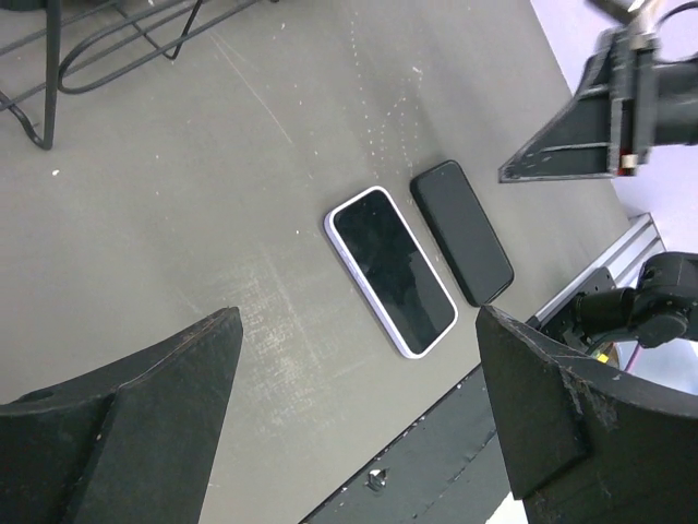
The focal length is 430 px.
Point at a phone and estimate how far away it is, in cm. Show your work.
Pixel: (382, 253)
Edge pixels: (349, 199), (436, 344)
Apparent span = √((436 - 349)² + (344 - 199)²) = 169 px
Real span ≈ 15.2 cm
Distance = focal length × real span / apparent span = 430 × 15.2 / 169 = 38.7 cm
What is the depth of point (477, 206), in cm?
46.2
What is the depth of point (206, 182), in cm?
31.9
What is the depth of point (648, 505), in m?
0.064
